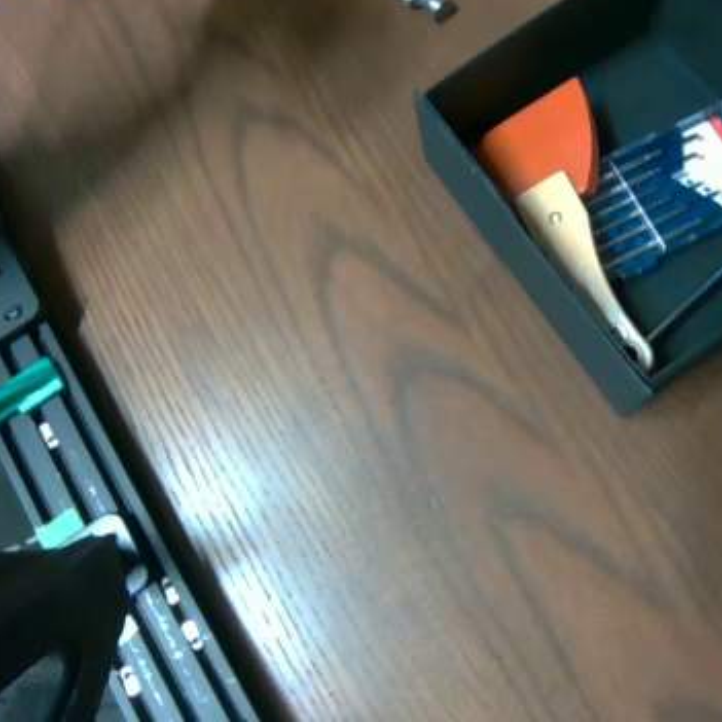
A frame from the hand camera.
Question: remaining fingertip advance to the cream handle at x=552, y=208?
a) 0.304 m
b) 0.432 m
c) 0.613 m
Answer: a)

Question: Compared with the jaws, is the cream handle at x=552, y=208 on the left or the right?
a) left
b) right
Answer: b)

